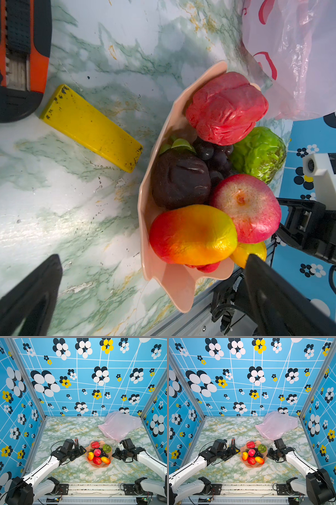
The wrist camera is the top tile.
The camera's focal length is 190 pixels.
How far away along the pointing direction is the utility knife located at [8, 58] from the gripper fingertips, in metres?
approximately 0.069 m

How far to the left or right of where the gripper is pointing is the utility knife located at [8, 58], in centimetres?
left: 8.8 cm

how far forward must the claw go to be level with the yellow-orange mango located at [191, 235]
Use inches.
approximately 1.6 in

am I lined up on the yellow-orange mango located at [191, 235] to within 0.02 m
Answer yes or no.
no

